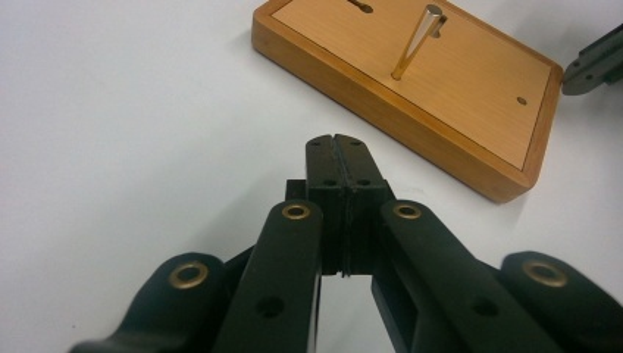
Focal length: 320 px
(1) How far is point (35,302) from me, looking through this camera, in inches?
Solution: ~4.5 inches
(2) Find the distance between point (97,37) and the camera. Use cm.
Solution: ~17.7 centimeters
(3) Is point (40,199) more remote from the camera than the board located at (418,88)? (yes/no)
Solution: no
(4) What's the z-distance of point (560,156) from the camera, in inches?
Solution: ~8.1 inches
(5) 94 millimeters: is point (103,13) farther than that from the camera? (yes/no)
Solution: yes
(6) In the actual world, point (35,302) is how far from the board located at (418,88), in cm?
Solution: ~19.5 centimeters
